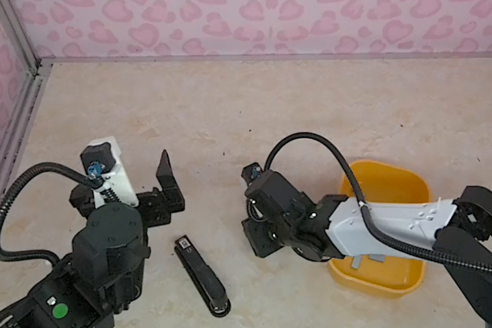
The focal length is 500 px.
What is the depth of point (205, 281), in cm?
86.7
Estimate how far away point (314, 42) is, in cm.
123.6
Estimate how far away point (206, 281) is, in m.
0.86
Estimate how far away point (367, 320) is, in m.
0.85
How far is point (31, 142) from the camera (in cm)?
109.3
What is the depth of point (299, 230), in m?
0.70
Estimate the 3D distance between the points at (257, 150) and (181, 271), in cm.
29.5
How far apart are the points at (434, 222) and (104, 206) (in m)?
0.35
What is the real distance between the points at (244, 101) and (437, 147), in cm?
43.1
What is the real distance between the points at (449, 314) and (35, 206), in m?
0.79
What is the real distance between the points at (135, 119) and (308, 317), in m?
0.55
